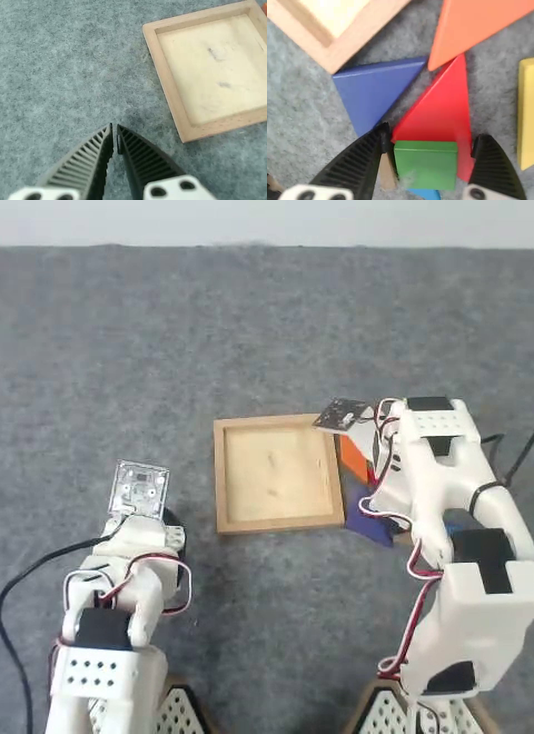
Input: Range to the green square @ [425, 164]? Use a full sentence.
Output: The z-distance from the camera to the green square @ [425, 164] is 11.6 cm.
Input: Which is closer: the orange triangle @ [476, 20], the red triangle @ [442, 108]? Use a full sentence.
Output: Comparing the orange triangle @ [476, 20] and the red triangle @ [442, 108], the smaller distance from the camera belongs to the orange triangle.
Input: Which is closer: pixel [356, 95], pixel [359, 191]? Use a full sentence.
Output: Between pixel [356, 95] and pixel [359, 191], the lens is nearest to pixel [359, 191].
Input: What's the z-distance of pixel [338, 20] from the camera? Use a full sentence.
Output: Pixel [338, 20] sits 9.3 cm from the camera.
Input: Where along the depth axis is the blue triangle @ [373, 89], counting from the camera? Use a full sentence.
Output: The distance between the lens and the blue triangle @ [373, 89] is 10.2 cm.
Input: Estimate the camera's range to pixel [302, 45]. Use a full sentence.
Output: Along the camera's viewing axis, pixel [302, 45] is 9.3 cm out.
Input: Find the depth of pixel [338, 96]. Use a full sentence.
Output: Pixel [338, 96] appears at a camera distance of 11.7 cm.
